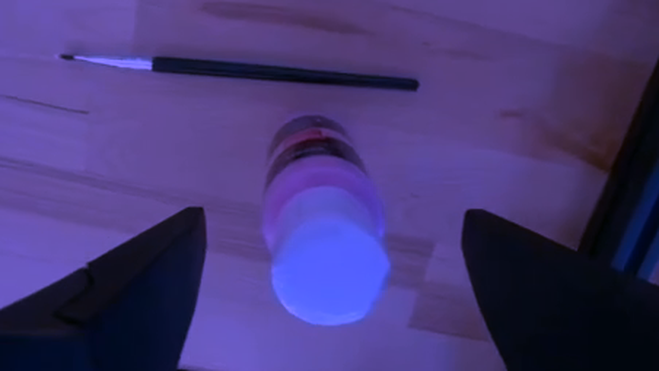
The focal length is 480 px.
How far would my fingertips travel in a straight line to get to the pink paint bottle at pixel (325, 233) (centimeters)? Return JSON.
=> {"answer_cm": 0.8}
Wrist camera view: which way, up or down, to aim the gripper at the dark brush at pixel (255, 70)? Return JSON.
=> {"answer": "up"}
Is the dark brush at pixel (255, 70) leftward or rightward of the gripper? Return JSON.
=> {"answer": "left"}
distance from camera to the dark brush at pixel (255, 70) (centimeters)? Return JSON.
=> {"answer_cm": 18.7}
